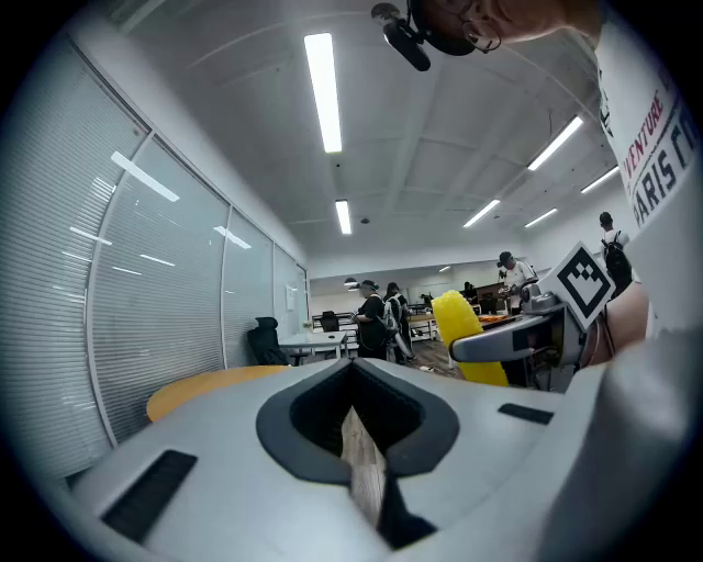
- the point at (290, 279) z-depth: 330 cm
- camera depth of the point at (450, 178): 309 cm
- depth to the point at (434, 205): 412 cm
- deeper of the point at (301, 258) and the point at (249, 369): the point at (301, 258)
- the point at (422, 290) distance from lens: 574 cm
